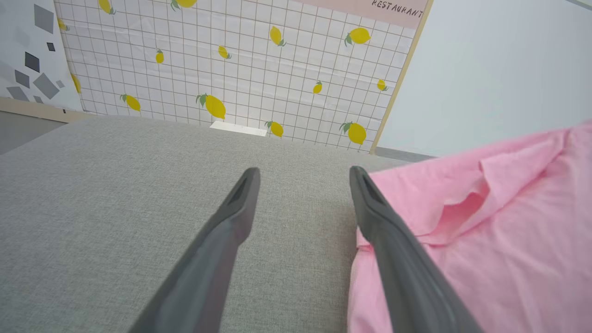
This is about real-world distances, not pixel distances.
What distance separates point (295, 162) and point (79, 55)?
3.303 feet

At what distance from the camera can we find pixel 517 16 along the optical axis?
0.816m

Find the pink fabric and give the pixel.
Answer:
(486, 240)

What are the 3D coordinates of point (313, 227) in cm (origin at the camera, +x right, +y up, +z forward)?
(1.9, -7.7, 24.6)

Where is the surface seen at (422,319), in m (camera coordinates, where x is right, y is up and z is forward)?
(0.030, -0.038, 0.051)

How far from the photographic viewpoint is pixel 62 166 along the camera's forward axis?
0.870ft

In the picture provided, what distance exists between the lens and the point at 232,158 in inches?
13.22

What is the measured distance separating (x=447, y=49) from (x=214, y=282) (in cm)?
114.5

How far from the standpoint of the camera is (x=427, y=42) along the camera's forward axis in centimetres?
87.9

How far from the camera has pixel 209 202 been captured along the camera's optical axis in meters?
0.251

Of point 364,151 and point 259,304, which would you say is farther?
point 364,151

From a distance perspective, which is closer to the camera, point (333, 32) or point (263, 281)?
point (263, 281)

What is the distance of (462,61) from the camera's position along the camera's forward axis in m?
0.910

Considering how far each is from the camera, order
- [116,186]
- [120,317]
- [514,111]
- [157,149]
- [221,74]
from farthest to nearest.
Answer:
[514,111]
[221,74]
[157,149]
[116,186]
[120,317]

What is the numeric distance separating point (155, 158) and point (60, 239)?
5.45 inches

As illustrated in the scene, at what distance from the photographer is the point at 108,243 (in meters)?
0.191

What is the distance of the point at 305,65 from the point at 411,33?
37.4cm

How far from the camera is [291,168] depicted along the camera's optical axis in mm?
341
